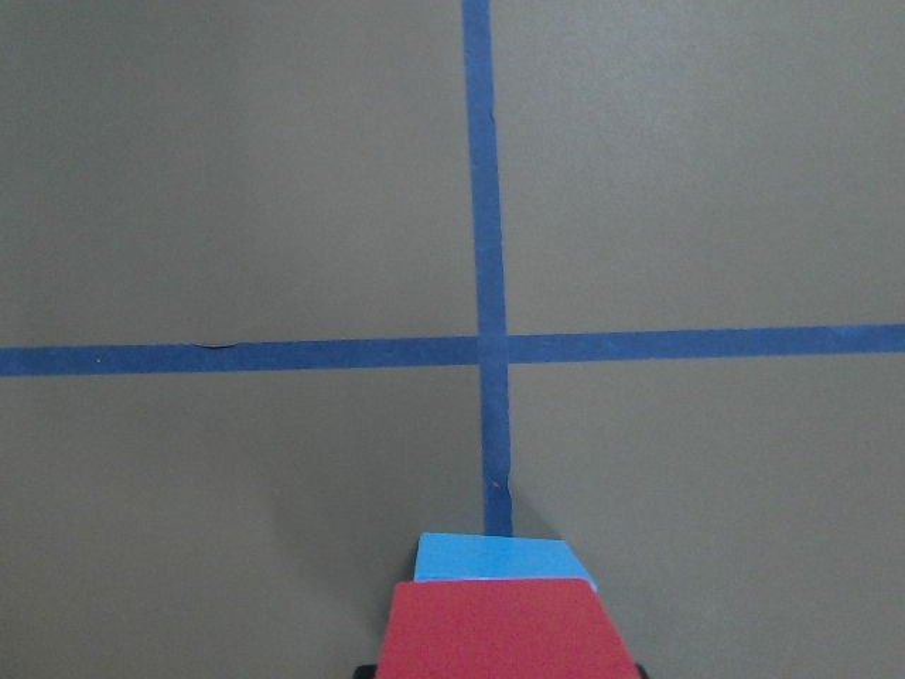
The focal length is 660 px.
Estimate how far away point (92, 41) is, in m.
0.23
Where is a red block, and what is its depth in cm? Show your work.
Location: (508, 628)
Edge pixels: (388, 628), (614, 628)
Apparent size = 614 − 388 = 226 px
Actual size ≈ 4.8 cm
Distance from the camera = focal length × actual size / apparent size = 660 × 4.8 / 226 = 14.0 cm
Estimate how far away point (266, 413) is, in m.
0.23
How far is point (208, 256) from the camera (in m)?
0.23
